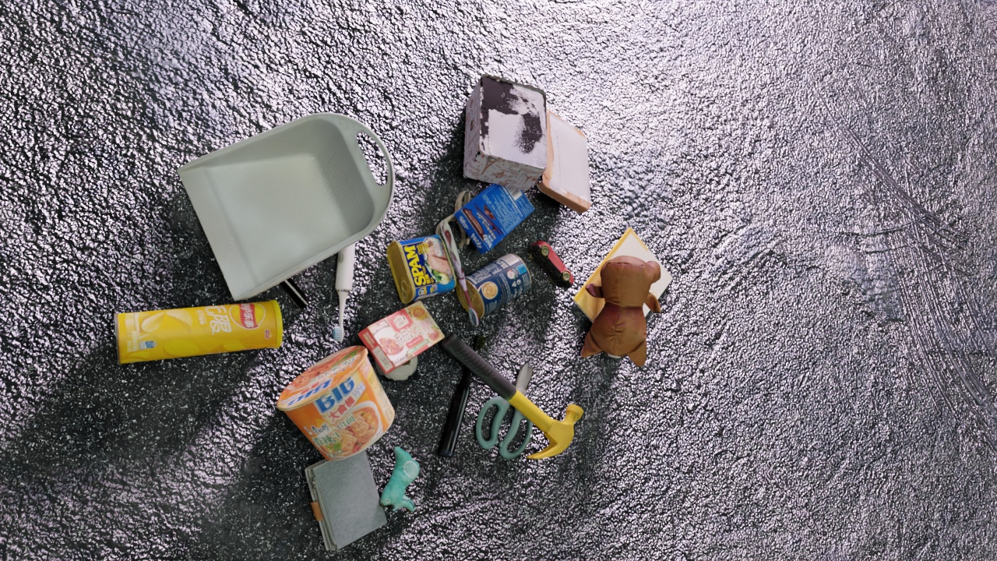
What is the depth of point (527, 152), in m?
1.224
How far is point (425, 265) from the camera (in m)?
1.143
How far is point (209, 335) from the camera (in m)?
0.965
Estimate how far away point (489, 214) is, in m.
1.238
